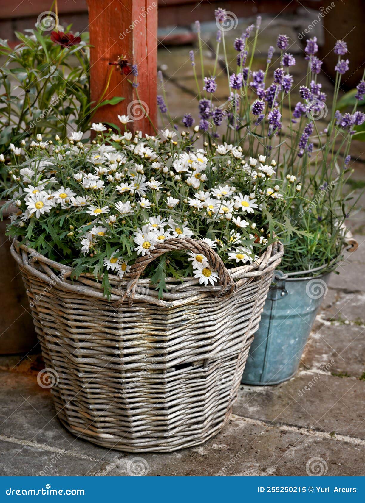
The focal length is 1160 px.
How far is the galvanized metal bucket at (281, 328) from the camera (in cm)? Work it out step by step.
Edge pixels: (305, 271), (263, 385)
Actual span ≈ 21.2 cm
Span in the image = √((305 − 263)² + (385 − 271)²) = 121 px
Distance = focal length × actual span ÷ span in the image = 1160 × 21.2 ÷ 121 = 203.2 cm
